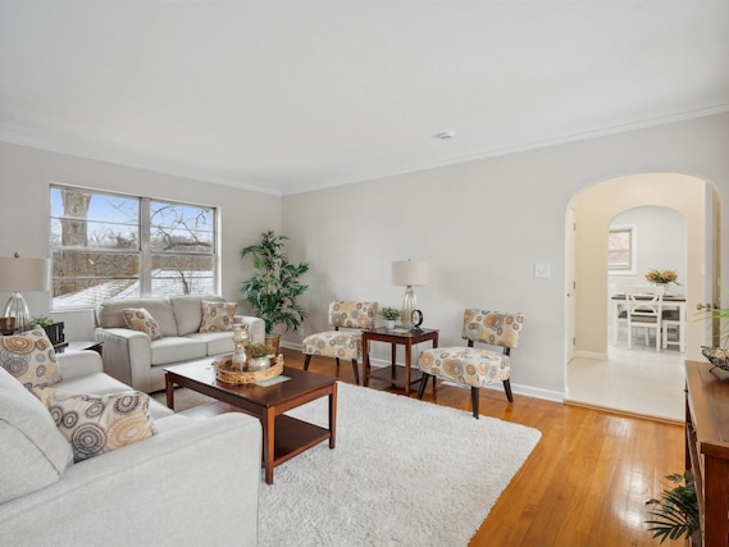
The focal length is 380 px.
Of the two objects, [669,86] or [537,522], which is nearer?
[537,522]

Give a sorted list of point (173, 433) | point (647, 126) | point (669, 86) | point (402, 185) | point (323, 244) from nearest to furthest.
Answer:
point (173, 433) → point (669, 86) → point (647, 126) → point (402, 185) → point (323, 244)

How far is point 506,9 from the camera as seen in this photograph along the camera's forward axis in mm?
1856

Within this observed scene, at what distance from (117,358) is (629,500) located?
3.88 meters

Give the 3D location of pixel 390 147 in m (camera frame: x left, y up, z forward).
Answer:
(-0.26, 1.30, 3.97)

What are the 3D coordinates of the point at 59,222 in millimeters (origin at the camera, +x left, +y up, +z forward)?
(3114, 523, 3870)

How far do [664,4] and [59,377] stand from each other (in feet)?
12.9

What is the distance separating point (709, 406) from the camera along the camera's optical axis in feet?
4.06

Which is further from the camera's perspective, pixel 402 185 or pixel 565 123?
pixel 402 185

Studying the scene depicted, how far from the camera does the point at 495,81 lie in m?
2.56

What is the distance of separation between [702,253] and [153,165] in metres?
6.62

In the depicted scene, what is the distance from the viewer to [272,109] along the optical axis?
3.03 m

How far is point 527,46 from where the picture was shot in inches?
85.1

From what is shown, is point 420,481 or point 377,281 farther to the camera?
point 377,281

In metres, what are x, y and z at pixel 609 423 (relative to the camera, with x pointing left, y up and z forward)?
(-1.92, -1.18, 3.04)

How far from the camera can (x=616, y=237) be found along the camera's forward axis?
744cm

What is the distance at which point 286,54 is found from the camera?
225 centimetres

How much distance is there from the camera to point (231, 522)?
1.35 m

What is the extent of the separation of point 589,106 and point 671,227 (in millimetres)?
5444

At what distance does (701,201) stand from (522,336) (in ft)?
10.5

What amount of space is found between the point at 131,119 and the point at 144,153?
1012 millimetres

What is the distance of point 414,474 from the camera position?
2.22 m

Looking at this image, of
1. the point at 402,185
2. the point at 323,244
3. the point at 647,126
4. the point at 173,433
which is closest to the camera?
the point at 173,433
